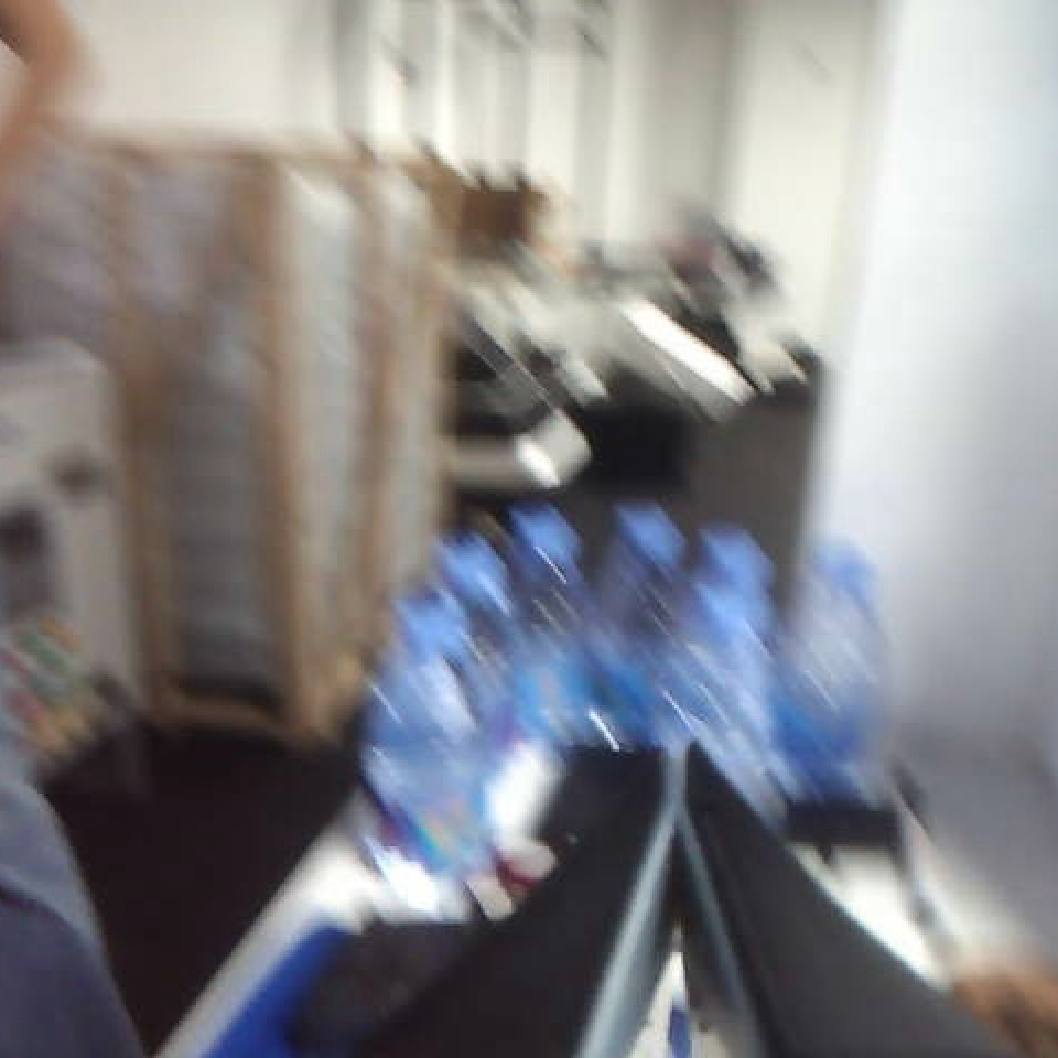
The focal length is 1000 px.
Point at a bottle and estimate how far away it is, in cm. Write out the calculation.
Pixel: (834, 682)
Endpoints: (779, 673), (884, 673)
Size in the image = 884 − 779 = 105 px
Actual size ≈ 6.9 cm
Depth = focal length × actual size / size in the image = 1000 × 6.9 / 105 = 65.7 cm
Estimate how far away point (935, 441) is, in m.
0.653
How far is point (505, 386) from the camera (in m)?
3.290
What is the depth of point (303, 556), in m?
1.910
